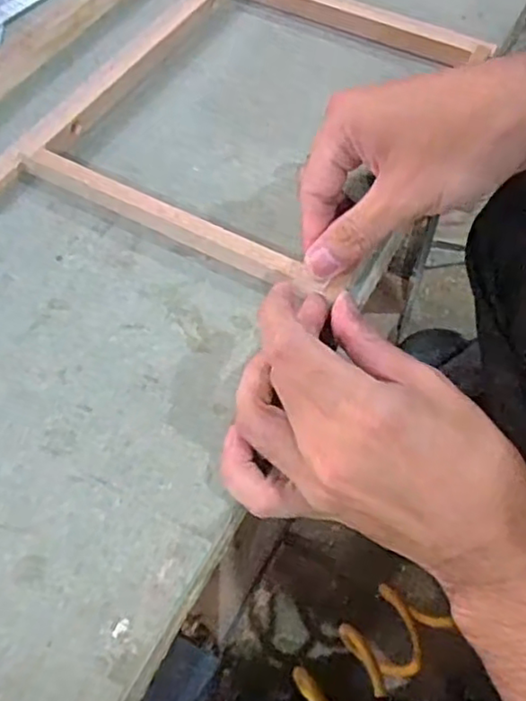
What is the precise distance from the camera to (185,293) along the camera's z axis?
31.1 cm

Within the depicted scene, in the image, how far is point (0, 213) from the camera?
1.102 ft

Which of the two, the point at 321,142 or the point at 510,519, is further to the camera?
the point at 321,142

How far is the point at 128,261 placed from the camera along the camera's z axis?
0.32 meters

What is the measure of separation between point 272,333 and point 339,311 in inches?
2.30

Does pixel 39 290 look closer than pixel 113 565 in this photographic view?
No

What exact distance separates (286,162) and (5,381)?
18.2 centimetres

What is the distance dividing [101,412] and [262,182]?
0.486 feet

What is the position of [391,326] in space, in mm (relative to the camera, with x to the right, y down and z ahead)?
(155, -30, 760)

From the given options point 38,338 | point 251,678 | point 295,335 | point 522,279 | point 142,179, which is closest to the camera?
point 295,335

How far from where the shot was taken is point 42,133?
1.148ft

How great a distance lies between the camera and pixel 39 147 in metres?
0.34

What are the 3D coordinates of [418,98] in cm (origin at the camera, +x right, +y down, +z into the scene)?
(6.2, -10.0, 24.2)

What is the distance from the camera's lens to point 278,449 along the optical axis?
0.25 meters

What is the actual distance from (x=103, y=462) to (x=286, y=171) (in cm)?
17.9

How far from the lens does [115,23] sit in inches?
16.42

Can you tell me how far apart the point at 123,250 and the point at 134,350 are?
58 millimetres

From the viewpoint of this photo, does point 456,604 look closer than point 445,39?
Yes

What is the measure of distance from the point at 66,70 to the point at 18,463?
0.25m

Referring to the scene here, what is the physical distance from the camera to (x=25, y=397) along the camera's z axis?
28.7 cm

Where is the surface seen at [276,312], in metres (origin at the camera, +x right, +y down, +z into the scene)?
(0.005, -0.014, 0.241)

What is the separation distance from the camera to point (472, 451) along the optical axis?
0.24 meters

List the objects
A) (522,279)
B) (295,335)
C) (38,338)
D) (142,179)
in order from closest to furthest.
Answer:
(295,335), (38,338), (142,179), (522,279)
